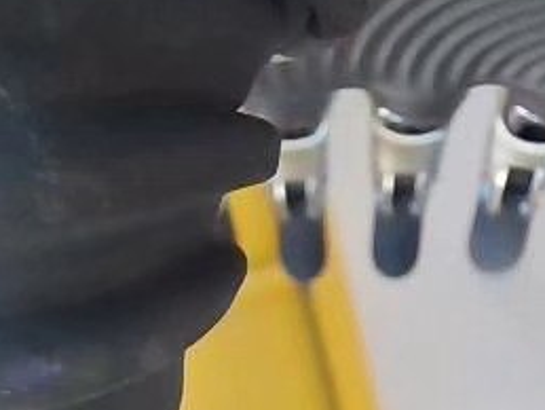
- Which is more close to camera, the spot at (28,85) or the spot at (336,47)?
- the spot at (28,85)
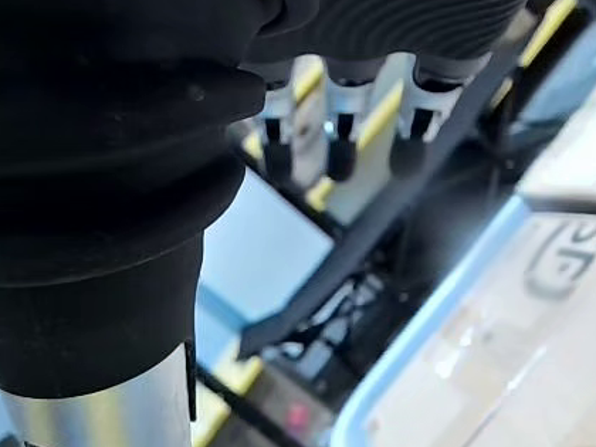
- Which is more close to camera, the spot at (510,345) or the spot at (447,58)?
- the spot at (447,58)
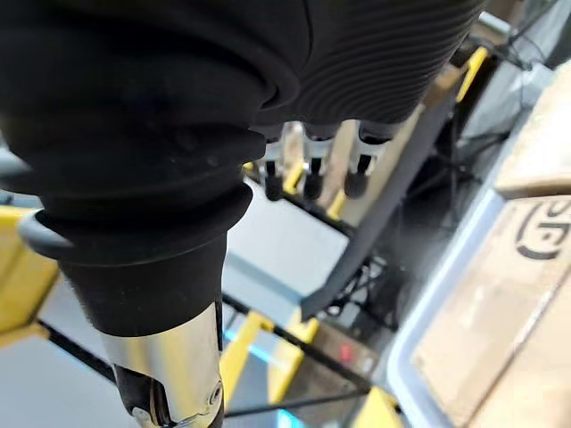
- Which is more close to camera, the spot at (520,371) or the spot at (435,304)?
- the spot at (520,371)
